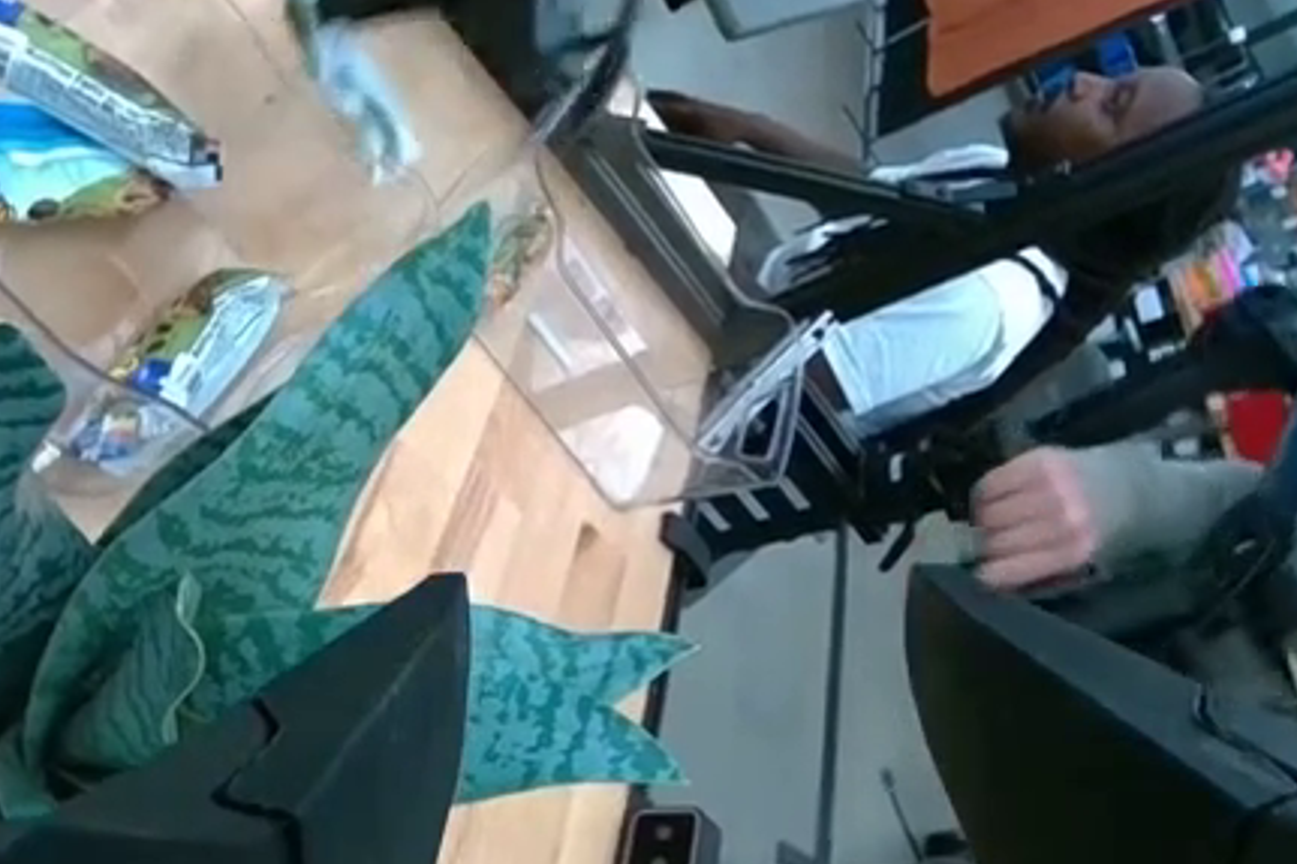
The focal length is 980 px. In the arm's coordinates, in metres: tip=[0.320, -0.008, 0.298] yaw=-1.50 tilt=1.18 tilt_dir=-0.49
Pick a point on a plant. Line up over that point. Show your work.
Plant: pixel (145, 663)
Where the gripper would land: (10, 783)
Offset right in the picture ≈ 0.002 m
Offset up in the picture ≈ 0.018 m
Picture right, in the arm's axes = (cos(yaw), sin(yaw)) = (cos(-1.50), sin(-1.50)) = (0.071, -0.997)
Picture up, in the arm's axes = (-sin(yaw), cos(yaw)) = (0.997, 0.071)
Move = offset right × picture right + offset up × picture up = 0.002 × (0.071, -0.997) + 0.018 × (0.997, 0.071) = (0.018, -0.001) m
New position = tip + move = (0.320, -0.008) + (0.018, -0.001) = (0.338, -0.009) m
Length of the move = √(0.018² + (-0.001)²) = 0.018 m
Lined up to begin with (within 0.02 m)? 0.018 < 0.02, so yes
